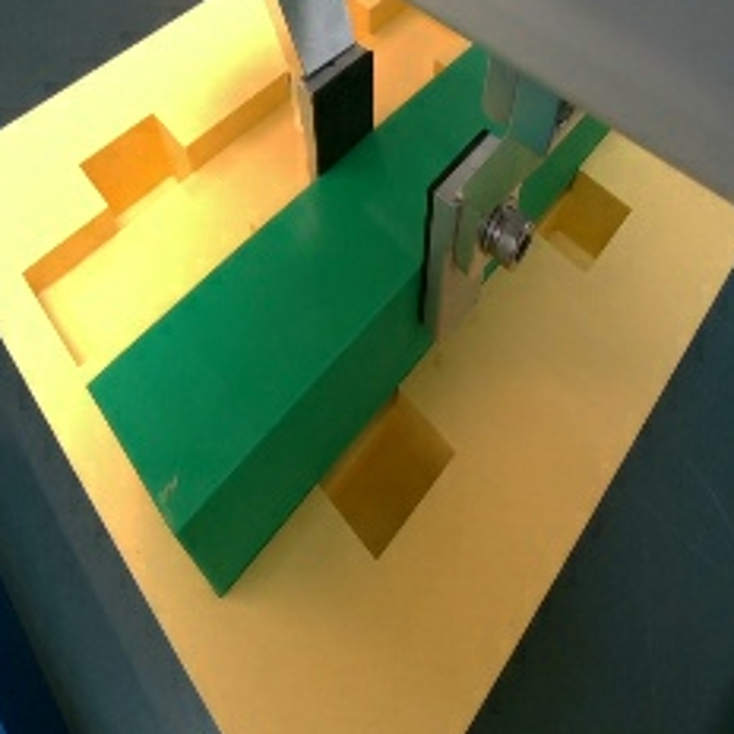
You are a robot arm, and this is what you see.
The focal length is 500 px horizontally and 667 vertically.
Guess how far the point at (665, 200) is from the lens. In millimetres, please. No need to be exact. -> 182 mm
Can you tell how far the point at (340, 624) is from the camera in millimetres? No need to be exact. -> 123 mm
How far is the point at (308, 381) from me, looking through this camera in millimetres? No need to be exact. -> 110 mm
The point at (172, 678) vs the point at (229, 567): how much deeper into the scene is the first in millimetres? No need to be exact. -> 46 mm
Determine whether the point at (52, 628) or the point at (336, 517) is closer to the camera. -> the point at (336, 517)
